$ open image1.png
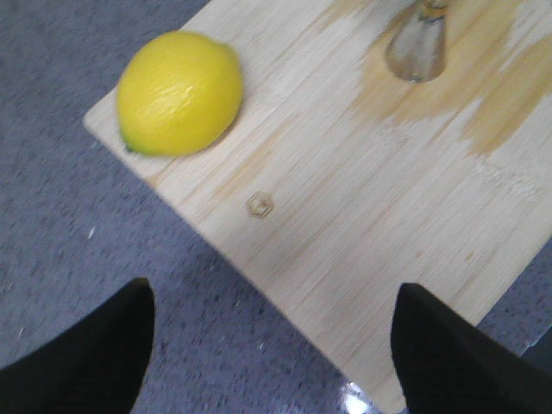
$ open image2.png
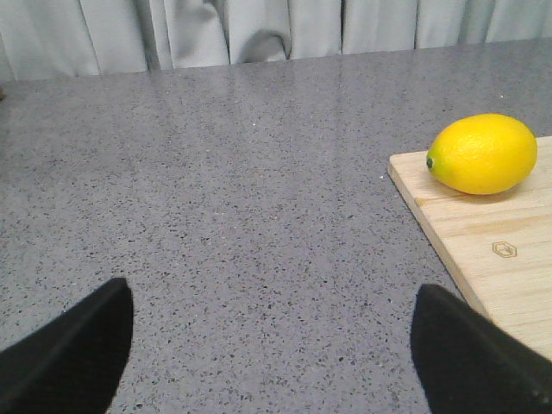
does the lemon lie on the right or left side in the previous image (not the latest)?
Left.
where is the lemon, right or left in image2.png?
Right.
